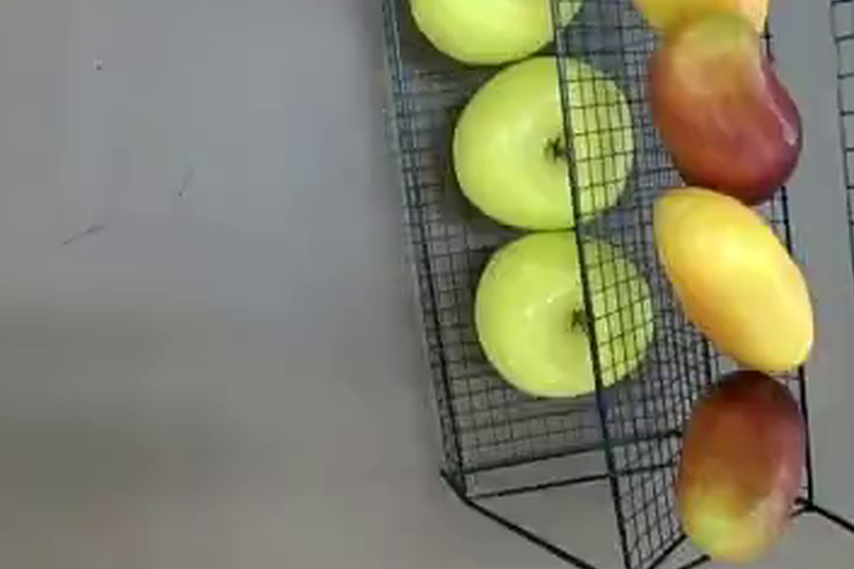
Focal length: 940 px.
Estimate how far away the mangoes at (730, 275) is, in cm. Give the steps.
Physical size ≈ 11.4 cm
Opposite edges: (668, 190), (796, 366)
Apparent size = √((796 − 668)² + (366 − 190)²) = 218 px
Depth = focal length × physical size / apparent size = 940 × 11.4 / 218 = 49.2 cm
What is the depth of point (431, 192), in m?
0.664
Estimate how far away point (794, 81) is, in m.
0.678
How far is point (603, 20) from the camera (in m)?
0.650
